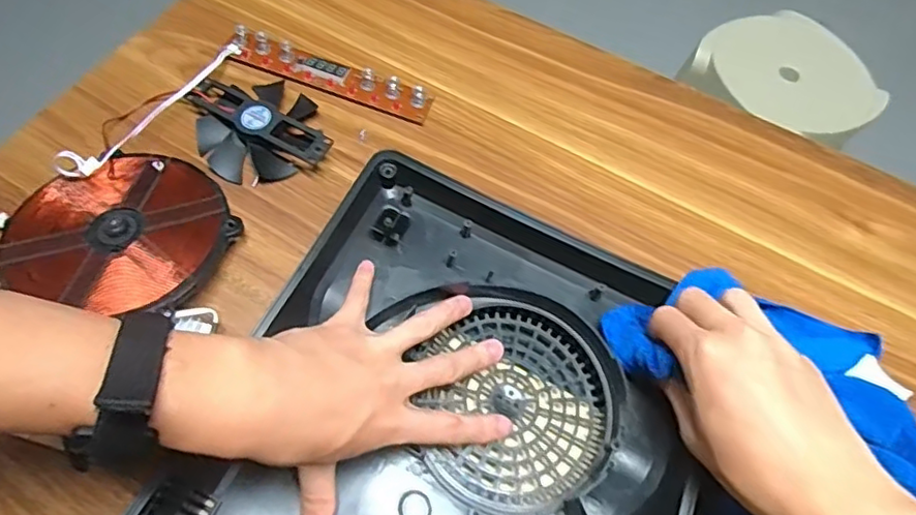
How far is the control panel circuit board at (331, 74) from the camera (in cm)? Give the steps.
Edge pixels: (232, 42), (430, 108)
Real size ≈ 19.3 cm
Apparent size = √((430 - 232)² + (108 - 42)²) = 209 px
Focal length ≈ 610 px
Distance from the camera = focal length · real size / apparent size = 610 · 19.3 / 209 = 56.3 cm
